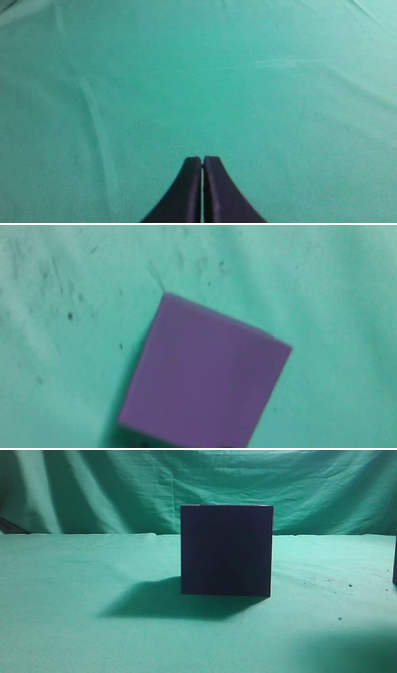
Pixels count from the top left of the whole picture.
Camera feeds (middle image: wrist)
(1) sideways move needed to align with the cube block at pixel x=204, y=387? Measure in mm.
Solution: right 12 mm
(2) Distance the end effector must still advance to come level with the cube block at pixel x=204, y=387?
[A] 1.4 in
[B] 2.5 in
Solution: [A]
